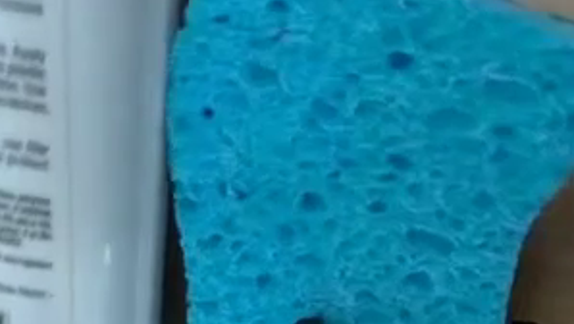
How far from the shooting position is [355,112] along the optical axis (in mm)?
94

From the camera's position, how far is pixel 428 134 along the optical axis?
0.292 ft

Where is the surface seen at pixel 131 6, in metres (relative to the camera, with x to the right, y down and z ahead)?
(-0.023, -0.023, 0.101)

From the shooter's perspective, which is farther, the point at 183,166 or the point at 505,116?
the point at 183,166

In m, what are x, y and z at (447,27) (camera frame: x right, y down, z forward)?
(0.022, -0.018, 0.085)

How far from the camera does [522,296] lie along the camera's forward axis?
10.8cm

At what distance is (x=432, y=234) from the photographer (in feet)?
0.30

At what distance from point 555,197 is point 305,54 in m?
0.05

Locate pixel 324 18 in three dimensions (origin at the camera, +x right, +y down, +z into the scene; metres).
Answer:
(0.006, -0.020, 0.093)

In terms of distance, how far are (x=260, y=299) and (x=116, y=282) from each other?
0.03m

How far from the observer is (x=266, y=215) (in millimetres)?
105

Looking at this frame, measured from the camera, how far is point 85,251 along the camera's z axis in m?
0.11

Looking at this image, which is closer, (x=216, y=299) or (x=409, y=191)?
(x=409, y=191)

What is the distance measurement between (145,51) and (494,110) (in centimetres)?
5.4

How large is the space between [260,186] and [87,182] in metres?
0.03

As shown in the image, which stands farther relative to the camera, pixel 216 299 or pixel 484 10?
pixel 216 299

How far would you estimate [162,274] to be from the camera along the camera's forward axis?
125 millimetres

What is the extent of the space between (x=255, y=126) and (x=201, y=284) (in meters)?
0.03

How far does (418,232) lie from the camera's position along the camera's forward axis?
9.3 cm

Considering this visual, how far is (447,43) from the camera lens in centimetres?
8.5

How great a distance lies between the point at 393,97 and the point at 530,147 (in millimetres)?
21
